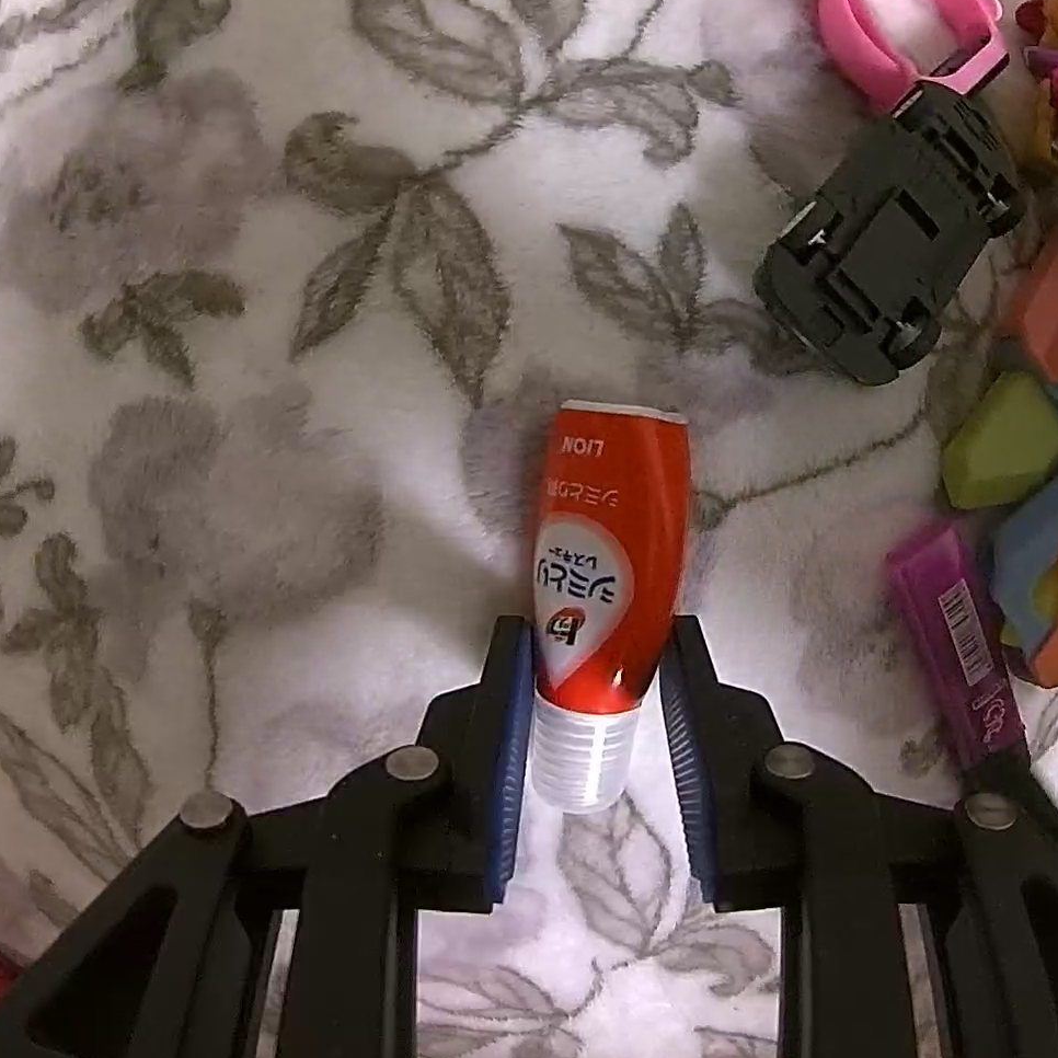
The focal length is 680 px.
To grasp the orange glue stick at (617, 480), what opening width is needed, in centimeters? Around 2.3 cm.
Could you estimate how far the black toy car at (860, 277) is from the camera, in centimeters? Around 10.9 cm.
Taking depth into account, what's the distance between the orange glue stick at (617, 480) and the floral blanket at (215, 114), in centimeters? Around 11.4 cm.
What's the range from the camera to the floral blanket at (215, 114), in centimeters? Around 11.3 cm.
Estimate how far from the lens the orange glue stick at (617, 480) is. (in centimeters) Around 10.6 cm.
